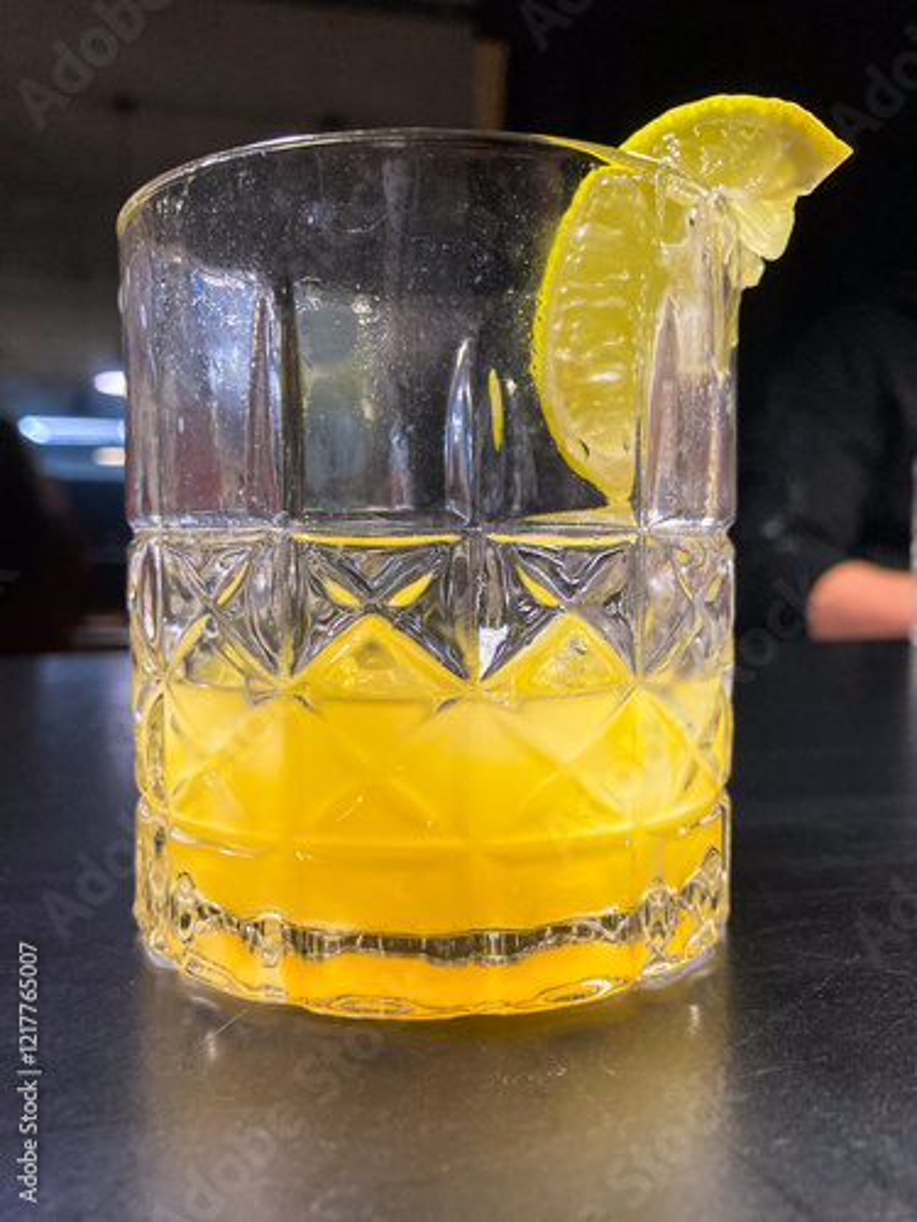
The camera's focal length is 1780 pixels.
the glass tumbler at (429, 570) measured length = 0.097 metres
